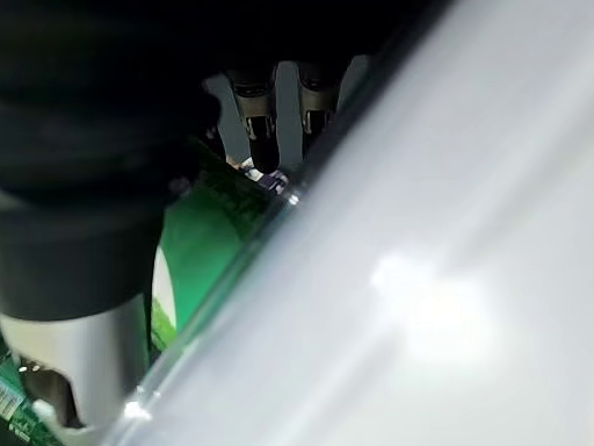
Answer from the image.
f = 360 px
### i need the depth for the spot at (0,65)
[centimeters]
3.6 cm

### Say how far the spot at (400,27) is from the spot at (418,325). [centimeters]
7.3 cm

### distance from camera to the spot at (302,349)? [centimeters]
8.1 cm

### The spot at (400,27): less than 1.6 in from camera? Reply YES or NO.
NO

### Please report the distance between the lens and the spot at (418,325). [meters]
0.088 m

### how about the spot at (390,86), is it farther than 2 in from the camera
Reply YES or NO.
YES

